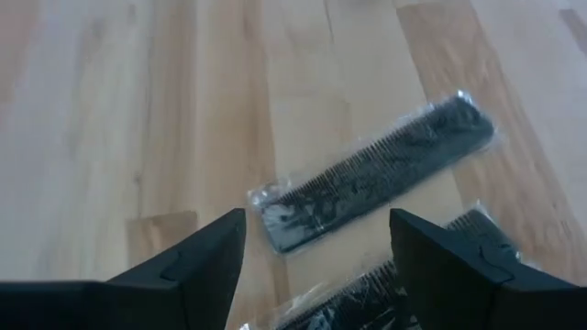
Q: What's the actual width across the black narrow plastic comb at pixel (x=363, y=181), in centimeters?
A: 3.0 centimeters.
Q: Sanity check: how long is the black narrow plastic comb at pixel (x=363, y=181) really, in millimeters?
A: 129 millimeters.
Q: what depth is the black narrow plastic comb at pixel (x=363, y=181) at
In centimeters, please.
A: 15.1 centimeters.
